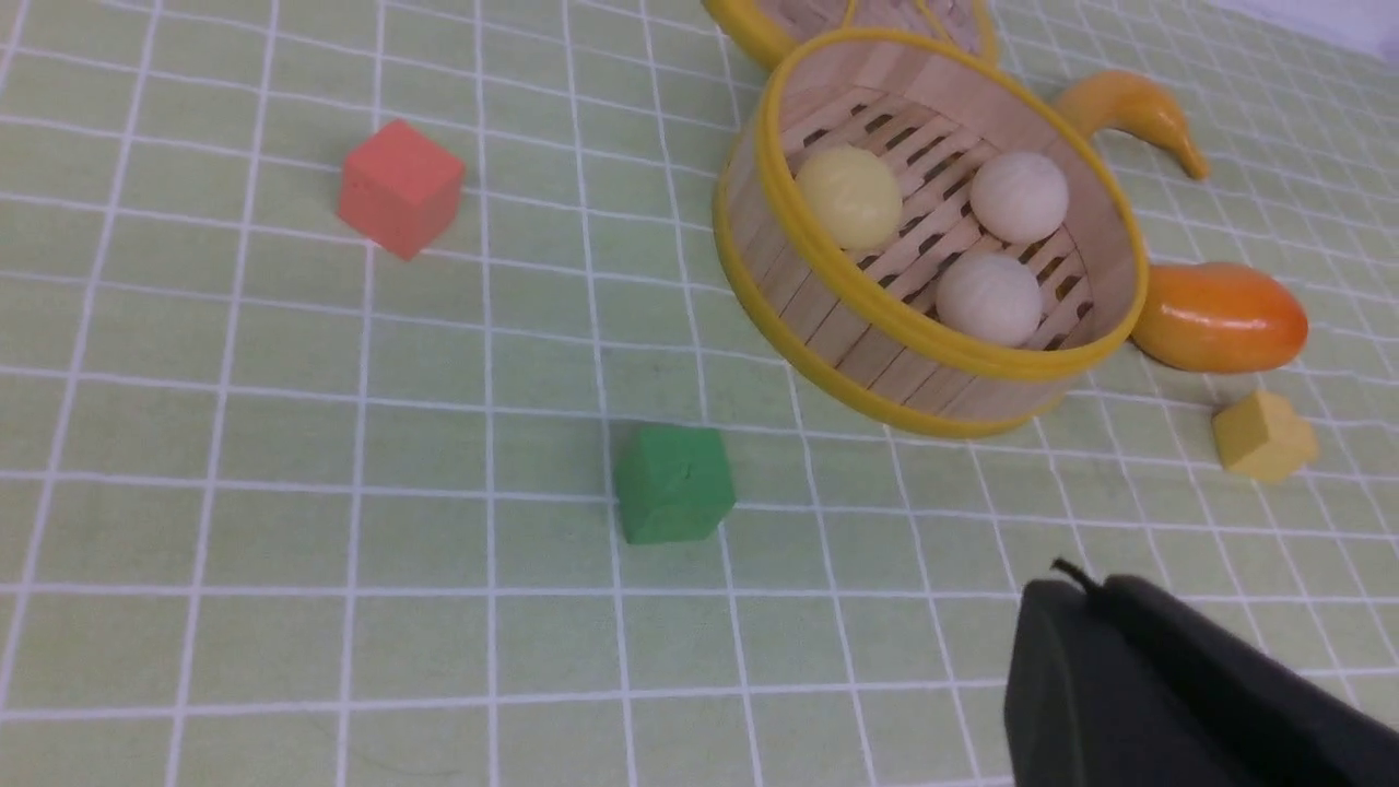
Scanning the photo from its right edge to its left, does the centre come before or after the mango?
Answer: After.
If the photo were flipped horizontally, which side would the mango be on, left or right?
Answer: Left.
